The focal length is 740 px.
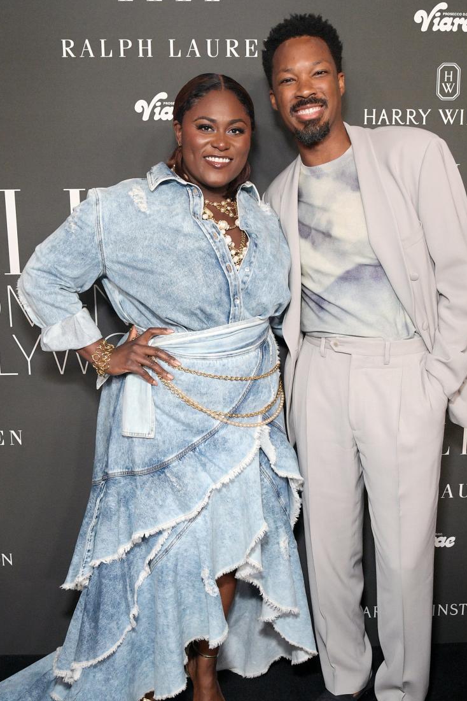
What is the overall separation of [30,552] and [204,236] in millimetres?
1405

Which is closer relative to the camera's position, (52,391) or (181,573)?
(181,573)

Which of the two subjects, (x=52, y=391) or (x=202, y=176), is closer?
(x=202, y=176)

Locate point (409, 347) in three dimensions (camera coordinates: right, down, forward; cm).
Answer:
(53, -1, 223)

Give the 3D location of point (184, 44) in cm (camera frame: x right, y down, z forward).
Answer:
(-16, -100, 245)

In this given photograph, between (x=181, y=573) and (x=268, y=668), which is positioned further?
(x=268, y=668)

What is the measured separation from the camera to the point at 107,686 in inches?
84.8

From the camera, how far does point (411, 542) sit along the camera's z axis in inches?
88.3

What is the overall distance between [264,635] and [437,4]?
2213 mm

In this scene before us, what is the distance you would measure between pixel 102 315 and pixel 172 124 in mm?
684

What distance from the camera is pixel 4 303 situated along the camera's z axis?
2.55 m

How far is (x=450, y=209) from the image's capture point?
6.98 ft

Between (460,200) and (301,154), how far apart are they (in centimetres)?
50

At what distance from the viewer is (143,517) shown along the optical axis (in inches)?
83.5

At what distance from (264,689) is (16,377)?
141 cm

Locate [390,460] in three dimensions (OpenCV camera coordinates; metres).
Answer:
(0.47, 0.33, 2.22)

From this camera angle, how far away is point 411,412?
220 cm

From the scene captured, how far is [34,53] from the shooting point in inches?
95.6

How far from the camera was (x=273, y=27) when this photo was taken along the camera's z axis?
96.7 inches

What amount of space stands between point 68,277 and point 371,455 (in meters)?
1.05

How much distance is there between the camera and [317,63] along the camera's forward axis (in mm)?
2181
